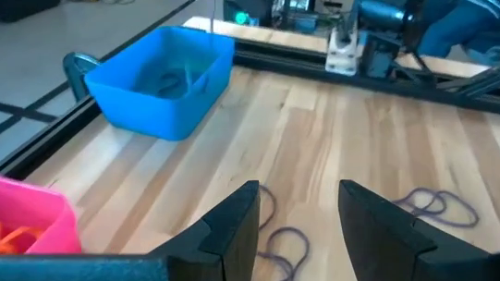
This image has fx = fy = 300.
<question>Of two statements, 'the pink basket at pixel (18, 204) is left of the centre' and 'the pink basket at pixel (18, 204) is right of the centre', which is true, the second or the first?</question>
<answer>The first.</answer>
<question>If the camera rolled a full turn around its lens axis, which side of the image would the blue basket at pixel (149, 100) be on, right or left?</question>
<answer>Left.</answer>
